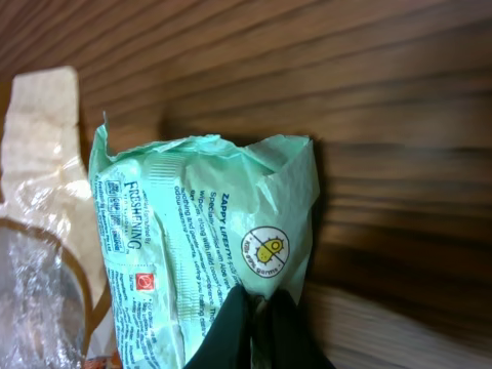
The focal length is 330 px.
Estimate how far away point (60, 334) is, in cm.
17.6
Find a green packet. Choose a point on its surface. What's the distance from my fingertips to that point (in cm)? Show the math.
Where the fingertips would meet: pixel (269, 304), depth ≈ 9.5 cm
Green packet: pixel (204, 200), depth ≈ 8.8 cm
Ahead = object depth - fingertip depth = 8.8 - 9.5 = -0.7 cm
Right of the fingertips ≈ -1.7 cm
Down from the fingertips ≈ -3.0 cm
Distance = √(ahead² + right² + down²) = √((-0.7)² + (-1.7)² + (-3.0)²) = 3.5 cm
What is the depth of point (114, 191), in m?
0.10
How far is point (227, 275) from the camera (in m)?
0.09
